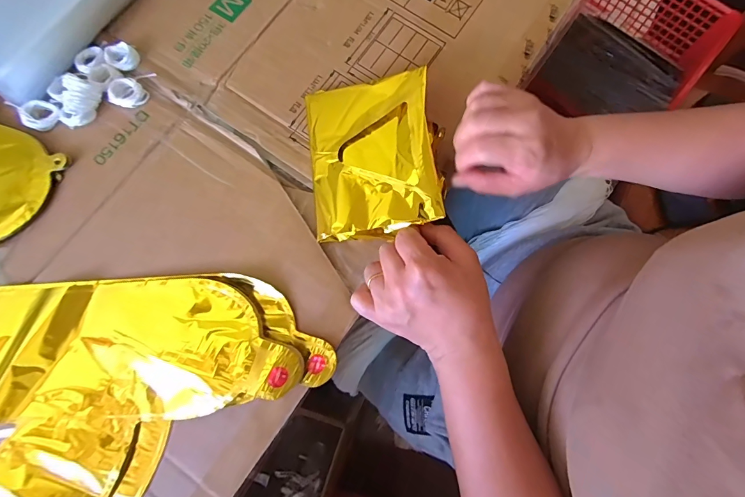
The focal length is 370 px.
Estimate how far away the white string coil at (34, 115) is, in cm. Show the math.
Endpoints: (17, 115), (60, 115)
True size ≈ 4.1 cm
Size in pixels = 60 − 17 = 43 px
Distance = focal length × true size / size in pixels = 370 × 4.1 / 43 = 35.3 cm
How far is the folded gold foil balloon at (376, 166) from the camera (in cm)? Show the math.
Endpoints: (361, 84), (383, 235)
True size ≈ 13.7 cm
Size in pixels = √((383 − 361)² + (235 − 84)²) = 153 px
Distance = focal length × true size / size in pixels = 370 × 13.7 / 153 = 33.1 cm
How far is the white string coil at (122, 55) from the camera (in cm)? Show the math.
Endpoints: (103, 57), (140, 57)
True size ≈ 3.6 cm
Size in pixels = 140 − 103 = 37 px
Distance = focal length × true size / size in pixels = 370 × 3.6 / 37 = 36.0 cm
